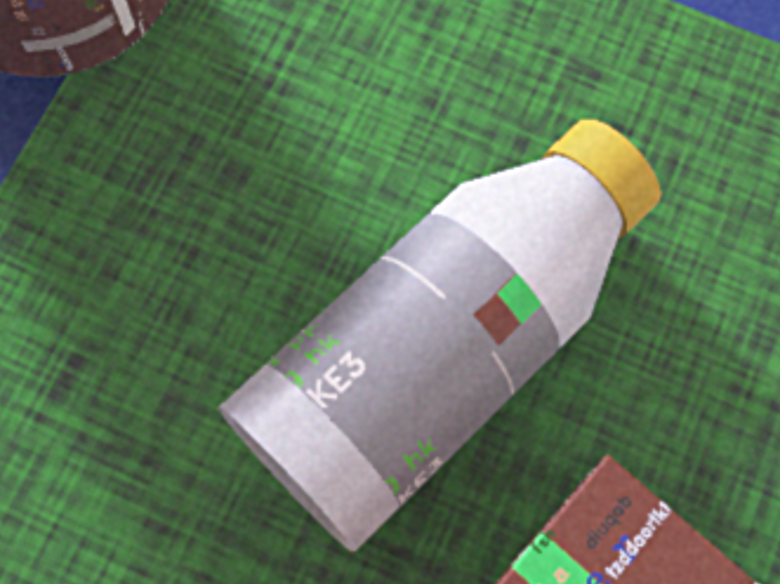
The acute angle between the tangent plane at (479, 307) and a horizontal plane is 14°.
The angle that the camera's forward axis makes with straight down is 17°.
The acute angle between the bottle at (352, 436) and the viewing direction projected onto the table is 44°.
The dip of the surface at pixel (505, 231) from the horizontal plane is 7°.
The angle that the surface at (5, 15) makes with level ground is 90°.
